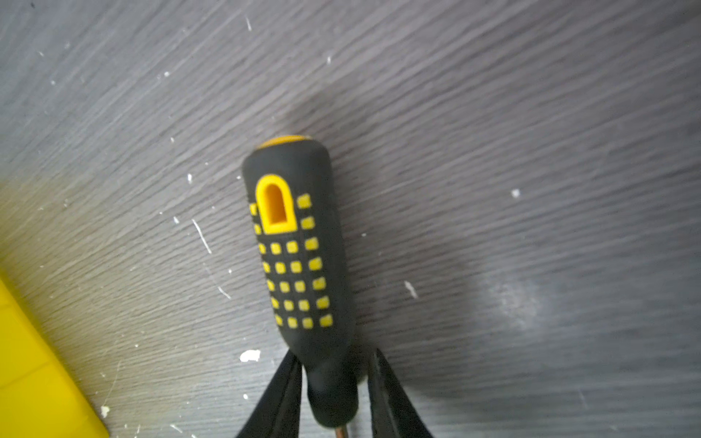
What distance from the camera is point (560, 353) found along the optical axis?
0.242 ft

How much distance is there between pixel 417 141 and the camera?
75mm

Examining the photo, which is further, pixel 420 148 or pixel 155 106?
pixel 155 106

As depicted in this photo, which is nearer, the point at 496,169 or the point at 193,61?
the point at 496,169

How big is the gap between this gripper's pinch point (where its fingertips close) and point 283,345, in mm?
26

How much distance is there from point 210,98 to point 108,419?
8.18 inches

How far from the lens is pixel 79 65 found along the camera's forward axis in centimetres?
11.2

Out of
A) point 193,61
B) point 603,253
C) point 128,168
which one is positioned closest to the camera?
point 603,253

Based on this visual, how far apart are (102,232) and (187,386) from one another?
0.289 feet

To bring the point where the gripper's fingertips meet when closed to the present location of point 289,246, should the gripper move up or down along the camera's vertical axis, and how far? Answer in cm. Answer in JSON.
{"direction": "up", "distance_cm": 4.3}

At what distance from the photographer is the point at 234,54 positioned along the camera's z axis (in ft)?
0.289

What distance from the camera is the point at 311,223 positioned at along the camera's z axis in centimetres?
6.5

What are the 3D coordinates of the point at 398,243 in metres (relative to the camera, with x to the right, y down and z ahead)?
(0.019, 0.008, 0.083)

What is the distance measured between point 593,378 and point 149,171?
17.7 centimetres

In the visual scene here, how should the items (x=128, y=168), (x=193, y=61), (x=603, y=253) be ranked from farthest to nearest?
(x=128, y=168)
(x=193, y=61)
(x=603, y=253)

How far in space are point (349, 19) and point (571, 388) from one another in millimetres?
125

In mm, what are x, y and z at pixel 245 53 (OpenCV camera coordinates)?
(-34, -54, 87)

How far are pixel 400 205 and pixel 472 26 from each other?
0.050 meters

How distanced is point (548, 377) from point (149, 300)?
171 mm

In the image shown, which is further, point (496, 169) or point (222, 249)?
point (222, 249)

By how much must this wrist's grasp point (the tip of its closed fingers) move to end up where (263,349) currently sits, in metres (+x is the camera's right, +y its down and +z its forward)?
(-0.034, 0.005, 0.015)

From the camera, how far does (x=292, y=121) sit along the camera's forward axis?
0.281 ft

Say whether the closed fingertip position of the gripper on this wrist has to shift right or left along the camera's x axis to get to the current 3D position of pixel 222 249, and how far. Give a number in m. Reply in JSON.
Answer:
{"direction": "left", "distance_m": 0.050}

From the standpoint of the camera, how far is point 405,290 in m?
0.085

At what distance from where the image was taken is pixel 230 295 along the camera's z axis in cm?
10.9

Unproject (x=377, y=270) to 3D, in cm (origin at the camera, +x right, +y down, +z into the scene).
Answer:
(1.3, 1.8, 8.7)

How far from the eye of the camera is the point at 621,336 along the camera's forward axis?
68 millimetres
